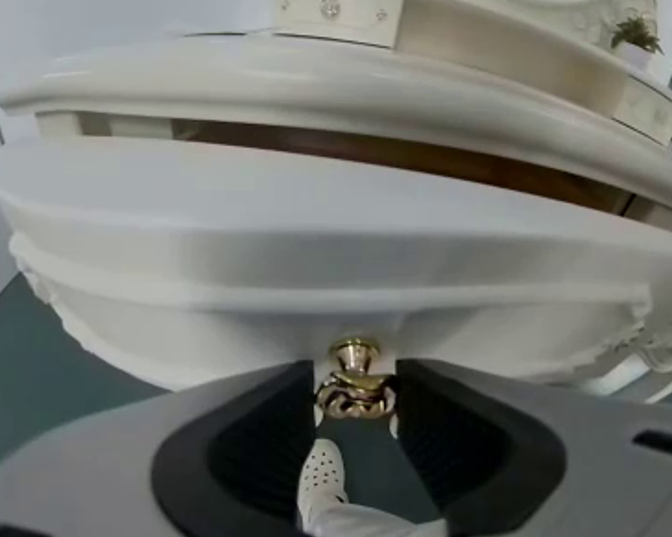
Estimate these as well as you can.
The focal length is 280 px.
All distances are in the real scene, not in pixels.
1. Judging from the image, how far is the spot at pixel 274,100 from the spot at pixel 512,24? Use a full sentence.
Taking depth into account, the spot at pixel 274,100 and the spot at pixel 512,24 are 16.1 inches apart.
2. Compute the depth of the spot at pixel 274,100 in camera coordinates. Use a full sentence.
The camera is separated from the spot at pixel 274,100 by 3.9 inches.
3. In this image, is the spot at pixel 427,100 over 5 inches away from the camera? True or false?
false
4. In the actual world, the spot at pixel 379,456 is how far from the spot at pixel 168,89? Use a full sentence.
The spot at pixel 379,456 and the spot at pixel 168,89 are 29.7 inches apart.
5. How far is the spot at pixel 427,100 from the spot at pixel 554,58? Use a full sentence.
The straight-line distance between the spot at pixel 427,100 and the spot at pixel 554,58 is 17.9 inches.
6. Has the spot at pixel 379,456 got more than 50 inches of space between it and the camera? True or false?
false
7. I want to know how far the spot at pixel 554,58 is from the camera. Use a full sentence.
From the viewpoint of this photo, the spot at pixel 554,58 is 11.4 inches away.
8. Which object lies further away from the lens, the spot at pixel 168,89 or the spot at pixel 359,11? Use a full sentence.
Between the spot at pixel 168,89 and the spot at pixel 359,11, the more distant from the lens is the spot at pixel 359,11.
